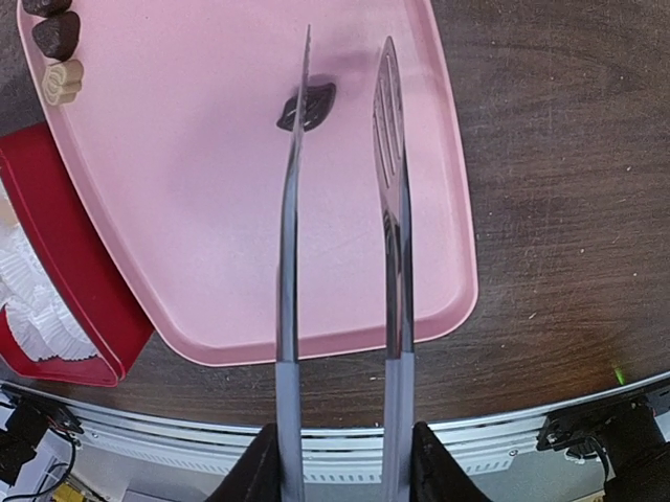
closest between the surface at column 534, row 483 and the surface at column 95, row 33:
The surface at column 95, row 33.
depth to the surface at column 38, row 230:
15 centimetres.
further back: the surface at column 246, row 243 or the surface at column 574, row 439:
The surface at column 574, row 439.
